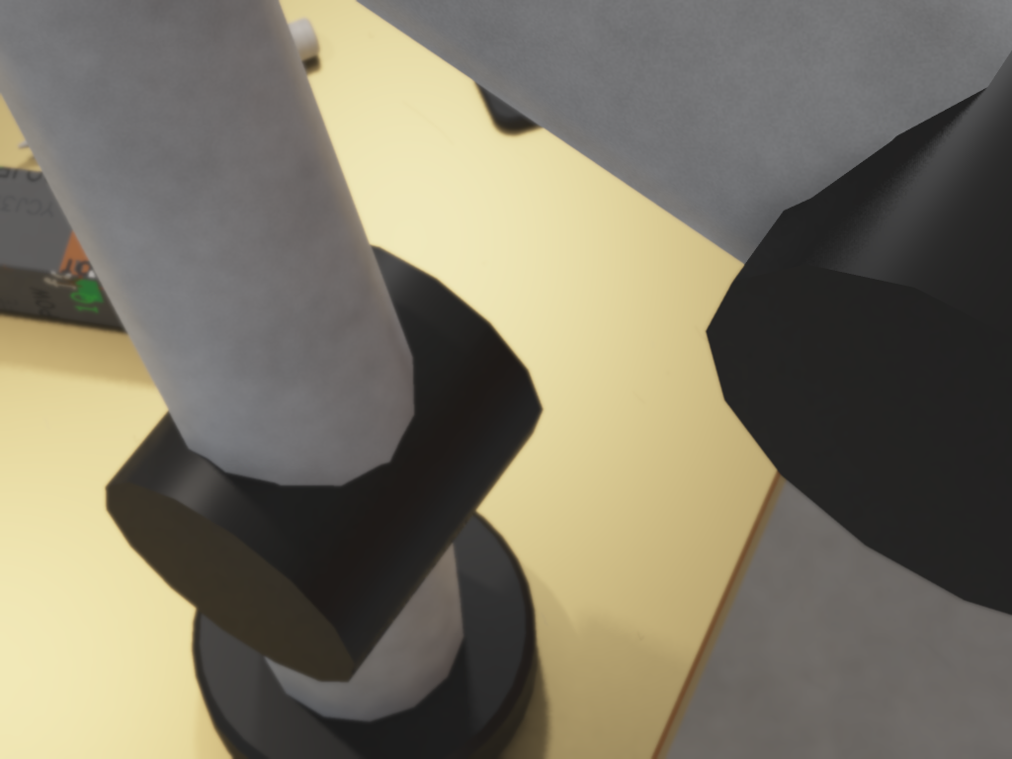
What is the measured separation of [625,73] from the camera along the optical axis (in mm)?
464

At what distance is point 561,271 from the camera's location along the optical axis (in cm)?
108.5

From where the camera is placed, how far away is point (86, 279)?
1046 millimetres

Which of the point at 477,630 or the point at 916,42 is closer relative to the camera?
the point at 916,42

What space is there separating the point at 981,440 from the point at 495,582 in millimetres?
536

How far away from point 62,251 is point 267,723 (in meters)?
0.239

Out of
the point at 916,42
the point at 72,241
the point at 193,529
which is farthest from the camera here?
the point at 72,241

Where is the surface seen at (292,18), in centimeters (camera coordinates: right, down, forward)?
(-10.2, -17.3, 116.1)

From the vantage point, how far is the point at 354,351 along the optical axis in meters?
0.749

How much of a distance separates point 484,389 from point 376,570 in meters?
0.073

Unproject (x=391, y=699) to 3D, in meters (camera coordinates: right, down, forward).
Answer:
(-0.044, 0.123, 0.934)

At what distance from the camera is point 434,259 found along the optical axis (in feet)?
3.578

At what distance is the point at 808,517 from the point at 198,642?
976 millimetres

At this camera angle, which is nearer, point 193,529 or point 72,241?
point 193,529

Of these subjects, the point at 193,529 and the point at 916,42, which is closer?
the point at 916,42

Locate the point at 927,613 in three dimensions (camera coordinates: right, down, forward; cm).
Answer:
(31.8, 17.6, 183.0)

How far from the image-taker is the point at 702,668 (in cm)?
101.0

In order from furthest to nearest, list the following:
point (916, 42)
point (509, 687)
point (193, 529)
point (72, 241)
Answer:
point (72, 241) > point (509, 687) > point (193, 529) > point (916, 42)

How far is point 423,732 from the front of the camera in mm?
942

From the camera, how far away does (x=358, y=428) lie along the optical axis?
0.772 m

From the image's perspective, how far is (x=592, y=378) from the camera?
1.057m

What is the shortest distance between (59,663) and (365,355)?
1.009 ft

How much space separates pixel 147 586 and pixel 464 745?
0.538 ft
